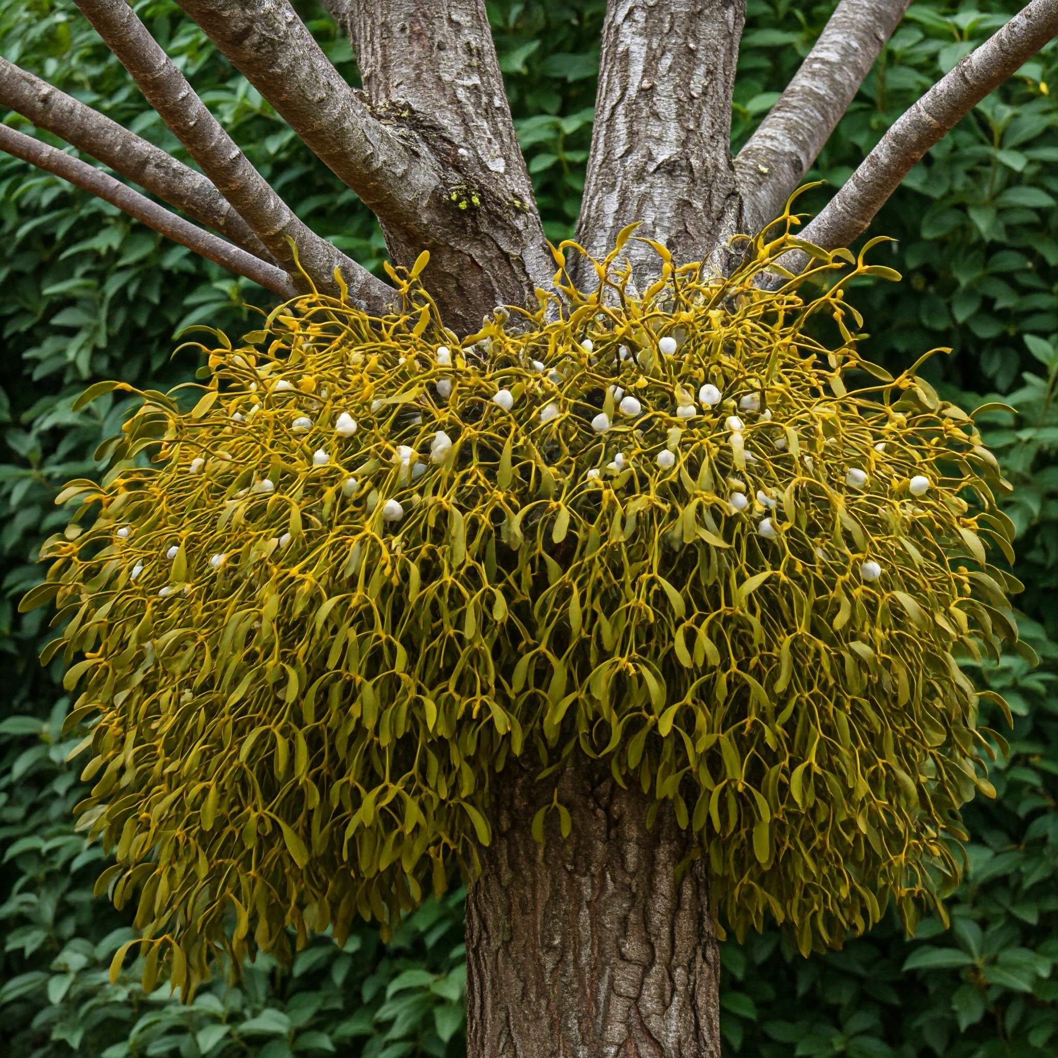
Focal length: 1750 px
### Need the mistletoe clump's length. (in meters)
close to 0.75 m

